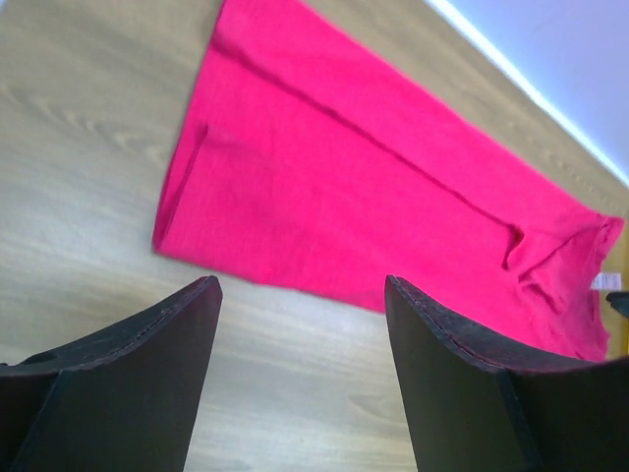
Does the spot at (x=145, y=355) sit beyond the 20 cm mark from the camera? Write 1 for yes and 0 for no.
0

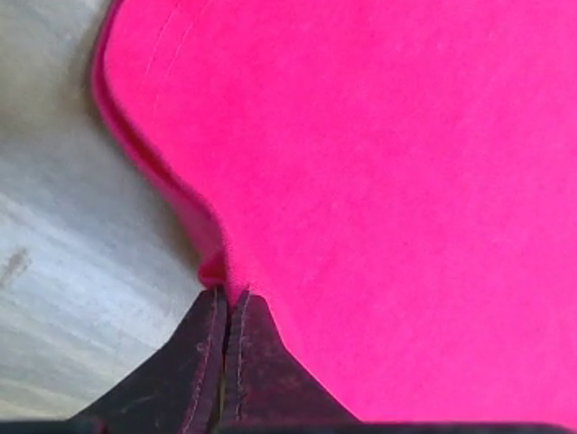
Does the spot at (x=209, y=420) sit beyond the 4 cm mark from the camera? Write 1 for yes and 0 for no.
1

